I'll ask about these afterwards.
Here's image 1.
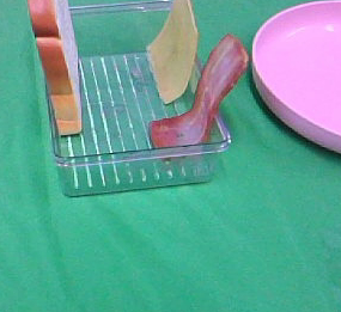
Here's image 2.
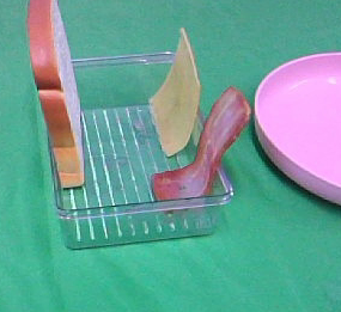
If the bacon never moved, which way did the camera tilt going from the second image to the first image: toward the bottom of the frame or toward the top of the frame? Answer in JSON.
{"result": "toward the bottom of the frame"}
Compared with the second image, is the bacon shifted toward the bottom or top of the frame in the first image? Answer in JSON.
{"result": "top"}
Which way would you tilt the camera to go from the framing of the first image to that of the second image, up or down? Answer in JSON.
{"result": "up"}
